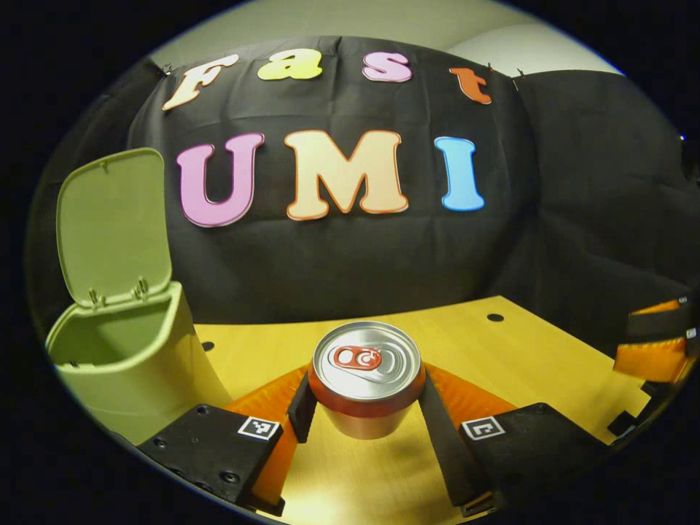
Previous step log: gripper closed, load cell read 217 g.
(1) How far does the red pop can at (365,373) lie from the point of view of this shot? Reply in plain English.
Solution: Its depth is about 0.101m.
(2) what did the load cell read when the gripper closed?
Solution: The load cell read 217 g.
(3) Calculate the distance from the red pop can at (365,373) to the table at (546,364). Reply in plain English.
Solution: That's roughly 0.482m.
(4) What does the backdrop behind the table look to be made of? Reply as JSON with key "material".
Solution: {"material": "fabric"}
(5) How far does the table at (546,364) lie from the point of view of this shot? Reply in plain English.
Solution: Somewhere near 0.303m.
(6) How far is the surface at (224,335) from where the picture was taken? Reply in plain English.
Solution: Around 0.546m.
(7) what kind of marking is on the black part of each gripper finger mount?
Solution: black-and-white square fiducial tag
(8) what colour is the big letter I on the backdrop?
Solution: light blue
